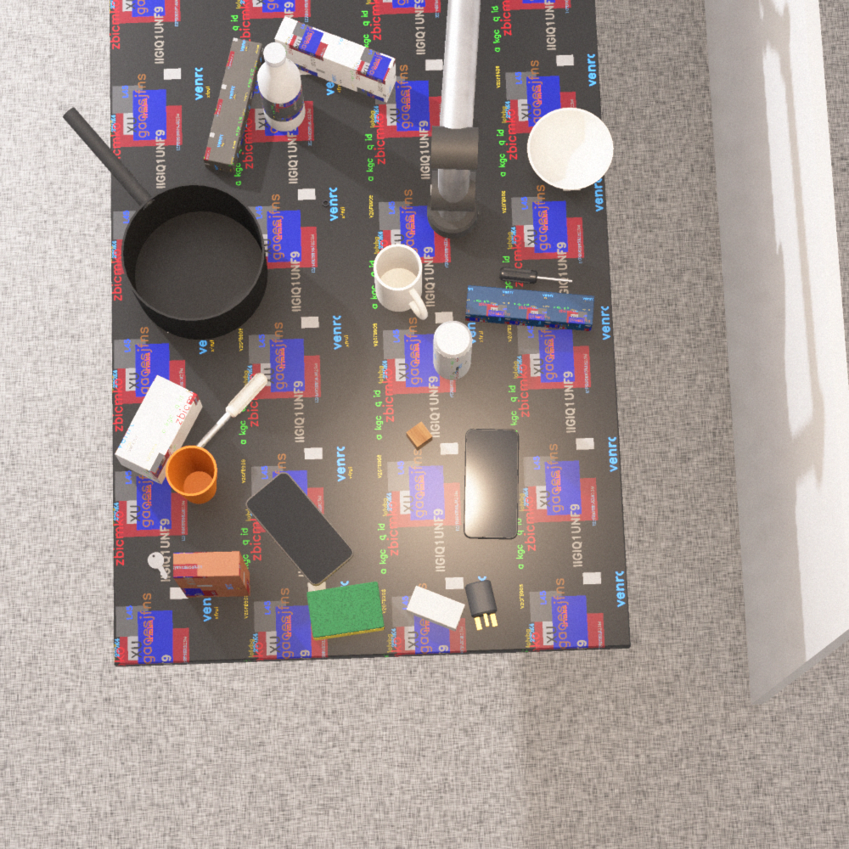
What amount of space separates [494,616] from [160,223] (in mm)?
744

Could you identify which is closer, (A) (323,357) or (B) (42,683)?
(A) (323,357)

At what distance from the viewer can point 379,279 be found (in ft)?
10.718

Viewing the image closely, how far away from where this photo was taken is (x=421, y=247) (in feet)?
11.134

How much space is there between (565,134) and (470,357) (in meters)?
0.379

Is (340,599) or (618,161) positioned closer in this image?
(340,599)

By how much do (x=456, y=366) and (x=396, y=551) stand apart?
0.897 feet

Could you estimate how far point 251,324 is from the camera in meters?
3.369

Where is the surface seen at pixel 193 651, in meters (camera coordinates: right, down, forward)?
(-0.321, 0.315, 3.266)

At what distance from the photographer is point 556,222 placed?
3402mm

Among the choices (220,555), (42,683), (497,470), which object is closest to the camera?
(220,555)

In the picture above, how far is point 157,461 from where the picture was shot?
3248 mm

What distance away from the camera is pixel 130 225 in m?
3.285

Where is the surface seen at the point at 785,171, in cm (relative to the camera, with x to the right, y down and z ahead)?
(53.3, -37.3, 346.8)

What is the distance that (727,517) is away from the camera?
4.101 meters

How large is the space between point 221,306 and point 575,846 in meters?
1.203

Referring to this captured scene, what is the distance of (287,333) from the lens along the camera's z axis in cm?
336.6
